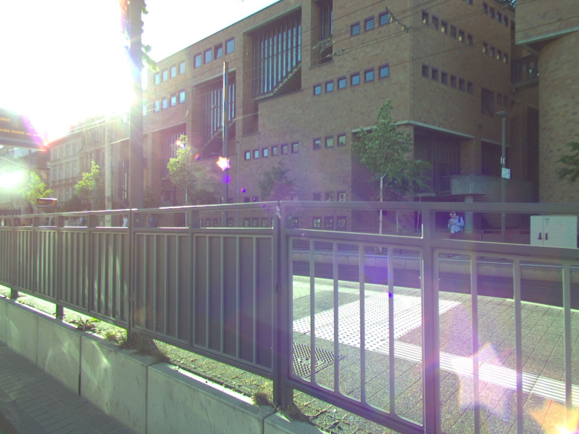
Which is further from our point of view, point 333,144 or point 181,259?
point 333,144

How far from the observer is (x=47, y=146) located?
919 cm

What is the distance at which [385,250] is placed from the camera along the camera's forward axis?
14.7 metres

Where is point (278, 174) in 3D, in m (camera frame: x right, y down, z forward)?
(-0.89, -3.31, 31.18)

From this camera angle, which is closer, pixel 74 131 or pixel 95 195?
pixel 95 195

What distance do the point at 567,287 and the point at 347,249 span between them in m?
8.51

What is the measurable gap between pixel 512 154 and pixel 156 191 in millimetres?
36999

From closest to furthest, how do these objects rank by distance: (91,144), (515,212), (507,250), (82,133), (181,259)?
(507,250) → (181,259) → (515,212) → (91,144) → (82,133)

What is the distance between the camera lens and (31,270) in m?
4.27

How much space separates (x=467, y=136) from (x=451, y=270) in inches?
965

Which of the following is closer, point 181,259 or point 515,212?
point 181,259

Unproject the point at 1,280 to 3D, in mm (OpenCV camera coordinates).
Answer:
(-3617, 783, 4887)

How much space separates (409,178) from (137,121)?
22.3 m

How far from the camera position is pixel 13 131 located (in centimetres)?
861

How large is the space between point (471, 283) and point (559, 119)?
852 inches

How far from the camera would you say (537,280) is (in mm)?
9656

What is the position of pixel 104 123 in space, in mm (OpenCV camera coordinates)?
(-2683, -1316, 5668)

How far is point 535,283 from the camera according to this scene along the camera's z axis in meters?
9.24

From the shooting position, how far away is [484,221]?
132ft

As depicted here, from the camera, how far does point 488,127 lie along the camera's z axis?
3409 centimetres

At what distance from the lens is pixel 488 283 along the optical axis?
934cm

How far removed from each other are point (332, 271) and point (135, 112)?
9073 mm

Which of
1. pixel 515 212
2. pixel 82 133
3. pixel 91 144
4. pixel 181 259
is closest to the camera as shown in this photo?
pixel 181 259
